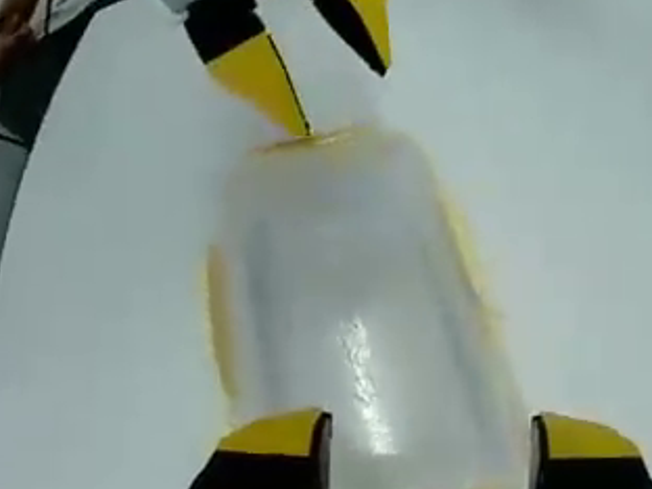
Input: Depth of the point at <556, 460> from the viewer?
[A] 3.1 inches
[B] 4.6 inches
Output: A
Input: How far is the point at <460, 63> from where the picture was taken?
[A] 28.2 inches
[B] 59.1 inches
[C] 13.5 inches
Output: C
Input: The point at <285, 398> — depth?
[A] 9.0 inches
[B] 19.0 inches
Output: A
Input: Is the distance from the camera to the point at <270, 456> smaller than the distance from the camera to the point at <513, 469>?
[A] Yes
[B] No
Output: A
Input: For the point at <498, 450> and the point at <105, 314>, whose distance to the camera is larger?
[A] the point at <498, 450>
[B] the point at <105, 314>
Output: B
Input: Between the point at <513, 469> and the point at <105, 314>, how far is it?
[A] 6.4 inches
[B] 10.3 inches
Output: B
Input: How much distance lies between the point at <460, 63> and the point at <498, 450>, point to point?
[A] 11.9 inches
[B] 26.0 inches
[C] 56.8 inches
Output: A
